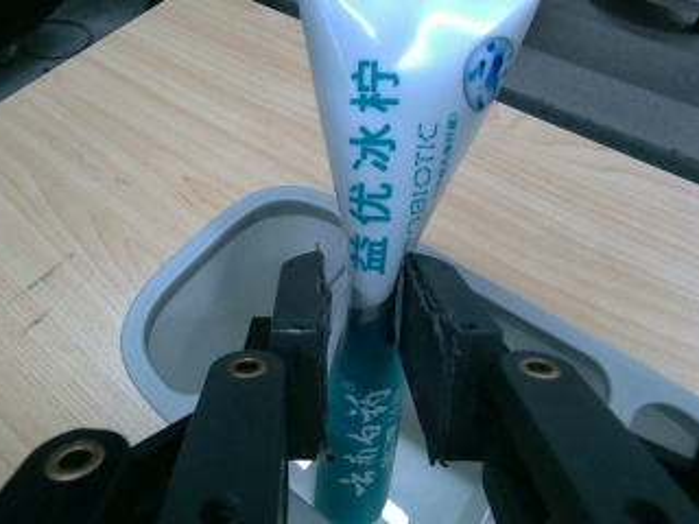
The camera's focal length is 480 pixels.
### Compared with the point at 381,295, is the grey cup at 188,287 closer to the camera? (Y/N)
N.

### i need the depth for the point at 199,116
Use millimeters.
325 mm.

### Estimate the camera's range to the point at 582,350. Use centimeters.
12.0 cm.

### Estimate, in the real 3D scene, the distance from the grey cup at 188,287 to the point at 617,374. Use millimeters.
113 mm.

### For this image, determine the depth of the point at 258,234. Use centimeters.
15.0 cm.

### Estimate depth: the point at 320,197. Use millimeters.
145 mm.

